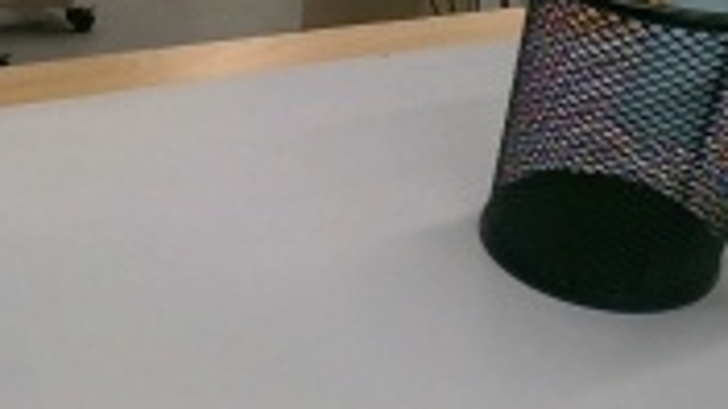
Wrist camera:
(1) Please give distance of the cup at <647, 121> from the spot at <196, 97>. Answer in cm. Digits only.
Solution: 21.5
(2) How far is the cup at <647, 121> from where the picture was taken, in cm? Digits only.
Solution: 25.8
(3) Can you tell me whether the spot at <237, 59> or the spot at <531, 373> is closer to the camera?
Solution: spot at <531, 373>
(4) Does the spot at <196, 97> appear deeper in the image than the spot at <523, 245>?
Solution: Yep
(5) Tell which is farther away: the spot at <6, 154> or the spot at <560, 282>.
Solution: spot at <6, 154>
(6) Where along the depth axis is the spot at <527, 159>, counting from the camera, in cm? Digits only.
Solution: 28.8
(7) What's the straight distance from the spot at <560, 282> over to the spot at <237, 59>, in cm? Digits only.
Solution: 26.6
